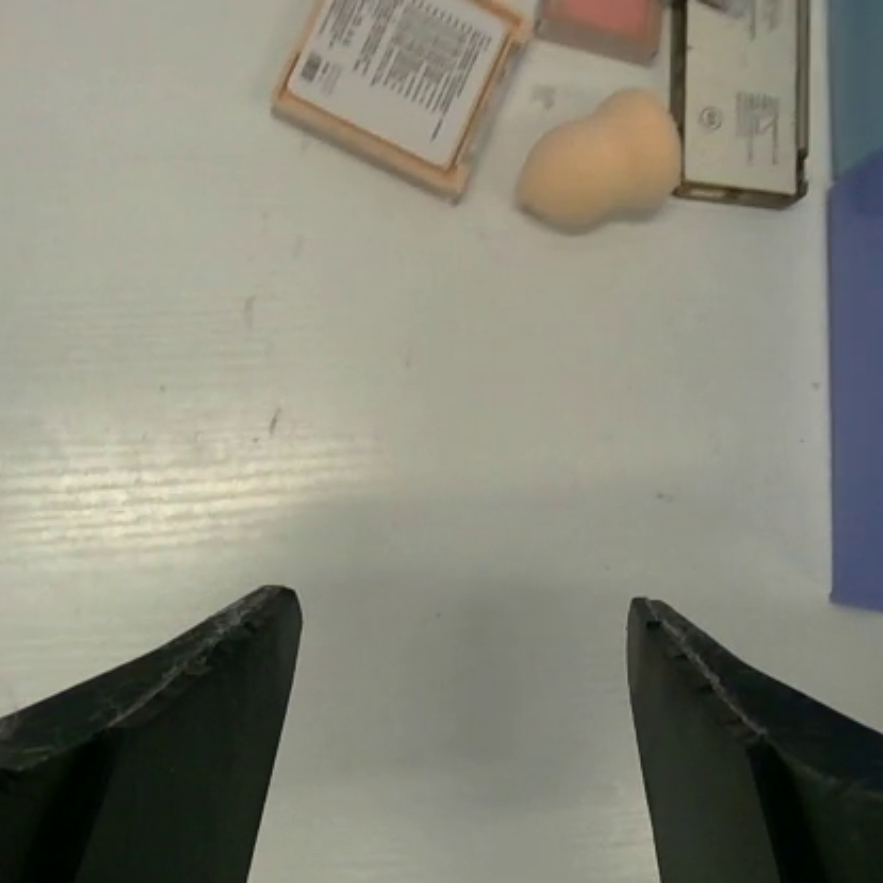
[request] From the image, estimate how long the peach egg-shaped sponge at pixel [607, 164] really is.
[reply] ~55 mm
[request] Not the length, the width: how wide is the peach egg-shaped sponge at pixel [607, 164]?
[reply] ~34 mm
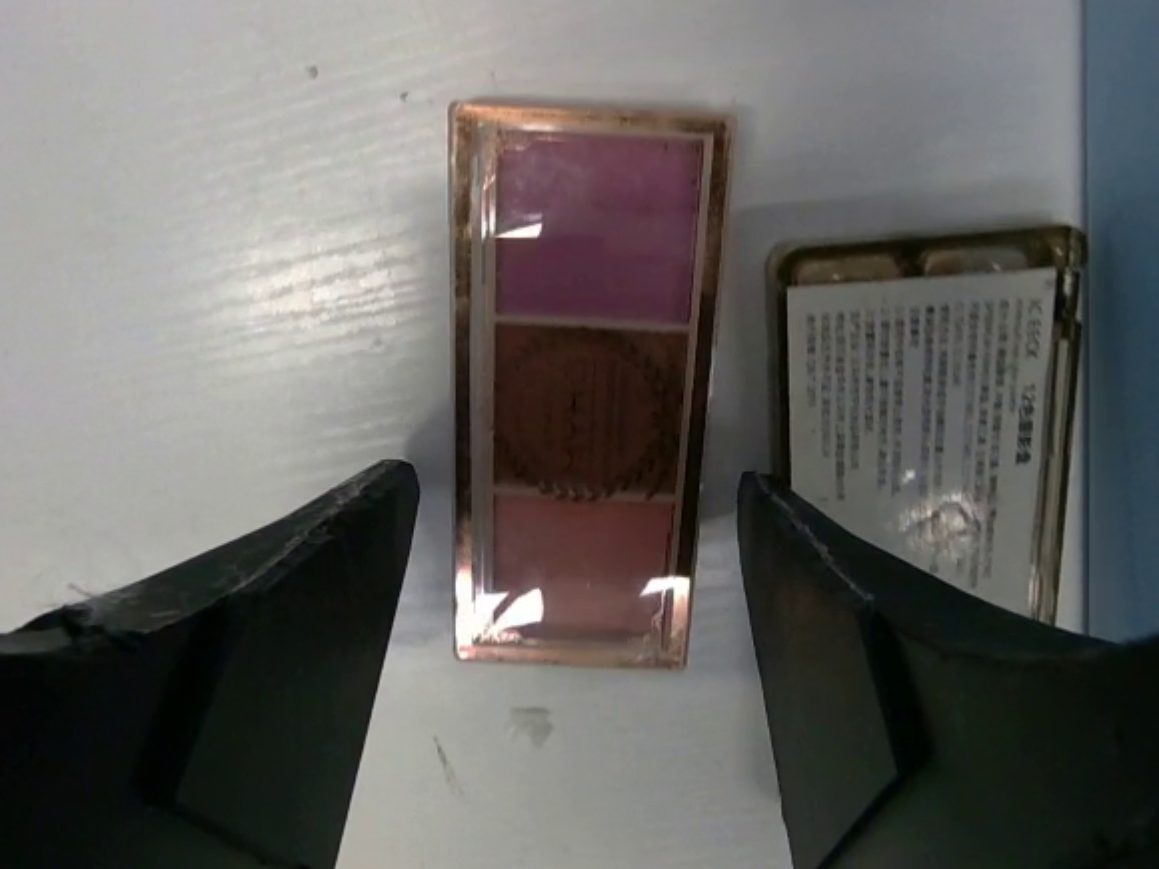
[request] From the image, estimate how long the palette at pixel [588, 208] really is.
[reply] ~106 mm
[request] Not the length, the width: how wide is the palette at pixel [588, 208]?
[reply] ~45 mm
